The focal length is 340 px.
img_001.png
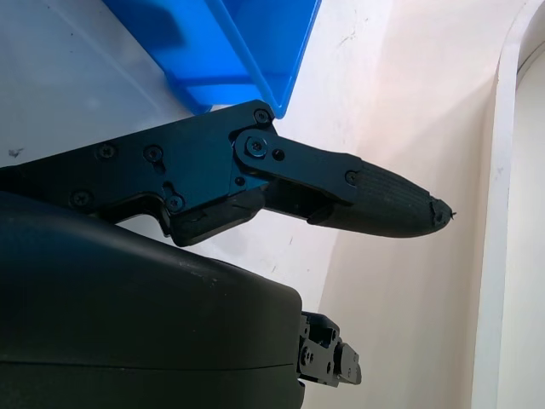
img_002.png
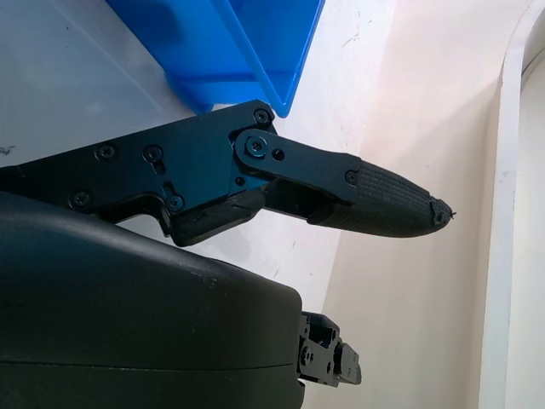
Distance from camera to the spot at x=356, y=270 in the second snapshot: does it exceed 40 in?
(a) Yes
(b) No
(b) No
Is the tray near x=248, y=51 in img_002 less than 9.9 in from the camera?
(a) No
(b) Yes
(b) Yes
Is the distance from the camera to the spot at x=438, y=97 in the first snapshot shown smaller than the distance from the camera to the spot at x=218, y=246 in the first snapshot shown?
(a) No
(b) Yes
(a) No
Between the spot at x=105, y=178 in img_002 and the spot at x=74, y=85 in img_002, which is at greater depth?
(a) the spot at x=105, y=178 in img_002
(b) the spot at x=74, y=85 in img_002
(b) the spot at x=74, y=85 in img_002
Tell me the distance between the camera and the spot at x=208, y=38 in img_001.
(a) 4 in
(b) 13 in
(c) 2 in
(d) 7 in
(d) 7 in
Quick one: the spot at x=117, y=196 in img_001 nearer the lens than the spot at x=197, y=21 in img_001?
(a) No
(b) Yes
(b) Yes
